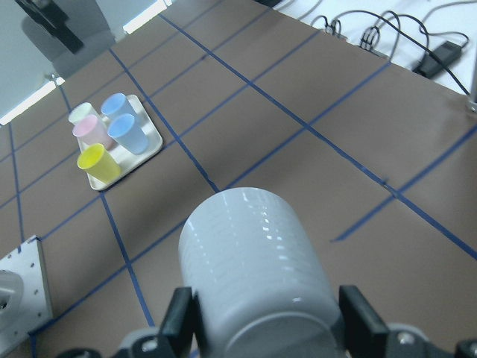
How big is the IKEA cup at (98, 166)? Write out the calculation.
Physical size ≈ 9.8 cm
Endpoints: (85, 149), (110, 180)
Apparent size = √((110 − 85)² + (180 − 149)²) = 40 px
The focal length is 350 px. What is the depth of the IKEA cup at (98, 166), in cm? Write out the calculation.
Distance from the camera = focal length × physical size / apparent size = 350 × 9.8 / 40 = 85.8 cm
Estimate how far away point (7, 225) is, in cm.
95.7
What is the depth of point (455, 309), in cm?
46.6
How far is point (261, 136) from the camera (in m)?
0.784
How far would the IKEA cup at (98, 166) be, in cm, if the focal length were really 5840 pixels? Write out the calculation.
Distance from the camera = focal length × physical size / apparent size = 5840 × 9.8 / 40 = 1430.8 cm
